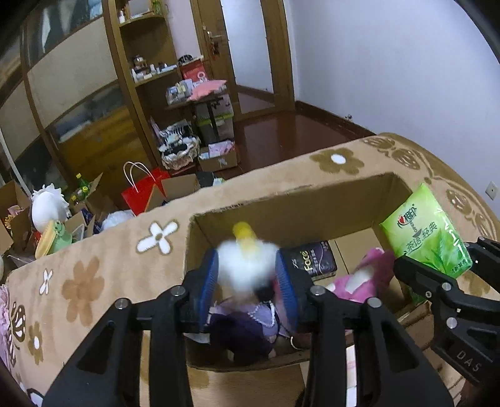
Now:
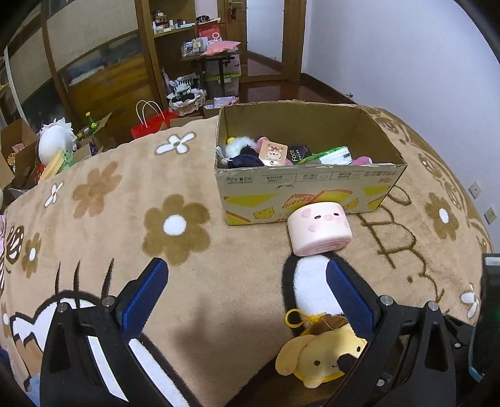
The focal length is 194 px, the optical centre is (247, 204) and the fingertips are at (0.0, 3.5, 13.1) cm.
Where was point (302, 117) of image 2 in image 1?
[315, 207]
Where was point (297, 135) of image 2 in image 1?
[311, 227]
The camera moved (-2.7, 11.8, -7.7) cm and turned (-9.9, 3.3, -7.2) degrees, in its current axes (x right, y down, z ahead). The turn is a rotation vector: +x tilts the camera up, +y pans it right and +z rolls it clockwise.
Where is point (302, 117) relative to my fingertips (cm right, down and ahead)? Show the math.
Match in image 1: (315, 207)
Lens distortion: too large to triangulate
Estimated depth ≈ 28.3 cm
Right of the camera ≈ 8.9 cm
Down from the camera ≈ -14.1 cm
From the fingertips = (right, down, depth) − fingertips = (8.9, -14.1, 28.3) − (0.0, 3.5, 13.1) = (8.9, -17.6, 15.2) cm
If I closed now, would that point be between the fingertips? no
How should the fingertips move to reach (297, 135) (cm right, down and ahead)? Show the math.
Match in image 1: (311, 227)
Lens distortion: too large to triangulate
Estimated depth ≈ 31.0 cm
Right of the camera ≈ 8.6 cm
Down from the camera ≈ -11.9 cm
From the fingertips = (right, down, depth) − fingertips = (8.6, -11.9, 31.0) − (0.0, 3.5, 13.1) = (8.6, -15.4, 17.9) cm
If I closed now, would that point be between the fingertips? no
